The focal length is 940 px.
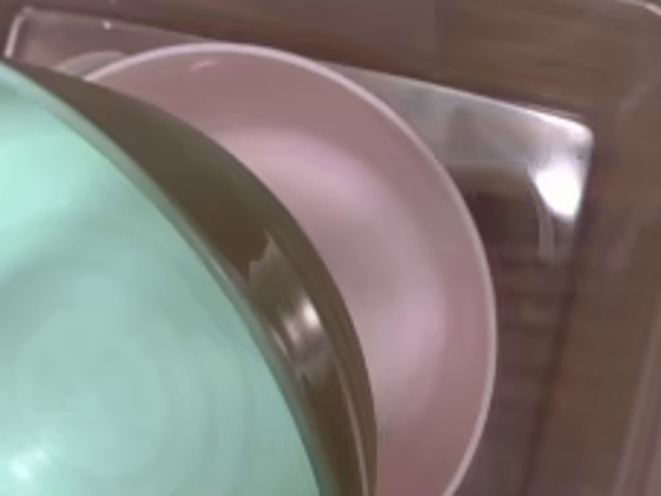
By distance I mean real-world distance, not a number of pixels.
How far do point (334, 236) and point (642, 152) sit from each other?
0.290ft

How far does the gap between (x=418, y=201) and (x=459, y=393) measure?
37 mm

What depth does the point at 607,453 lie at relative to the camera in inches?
9.01

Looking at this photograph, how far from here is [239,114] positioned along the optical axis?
0.601 feet

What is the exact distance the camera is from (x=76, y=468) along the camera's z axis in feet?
0.48

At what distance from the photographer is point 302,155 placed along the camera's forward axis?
7.18 inches

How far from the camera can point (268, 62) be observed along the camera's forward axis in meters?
0.18

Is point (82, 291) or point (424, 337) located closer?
point (82, 291)

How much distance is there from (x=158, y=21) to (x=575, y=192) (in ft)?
0.38

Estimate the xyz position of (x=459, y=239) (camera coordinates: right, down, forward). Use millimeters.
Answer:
(24, -2, 174)

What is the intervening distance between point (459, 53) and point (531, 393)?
0.280ft

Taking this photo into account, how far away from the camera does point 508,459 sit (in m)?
0.23

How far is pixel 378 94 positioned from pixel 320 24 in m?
0.02

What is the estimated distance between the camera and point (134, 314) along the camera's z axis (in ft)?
0.46

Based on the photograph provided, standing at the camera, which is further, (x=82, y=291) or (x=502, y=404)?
(x=502, y=404)

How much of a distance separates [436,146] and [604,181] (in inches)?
1.64

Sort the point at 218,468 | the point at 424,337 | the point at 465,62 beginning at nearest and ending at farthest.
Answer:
the point at 218,468, the point at 424,337, the point at 465,62

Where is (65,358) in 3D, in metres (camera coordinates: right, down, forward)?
(-0.041, 0.017, 0.144)

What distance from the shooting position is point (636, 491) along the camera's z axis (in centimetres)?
22.8

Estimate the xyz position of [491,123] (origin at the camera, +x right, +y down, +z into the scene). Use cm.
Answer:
(4.0, -3.1, 23.2)

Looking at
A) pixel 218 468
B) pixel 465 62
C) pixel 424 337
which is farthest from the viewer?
pixel 465 62

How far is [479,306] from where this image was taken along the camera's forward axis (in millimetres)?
174
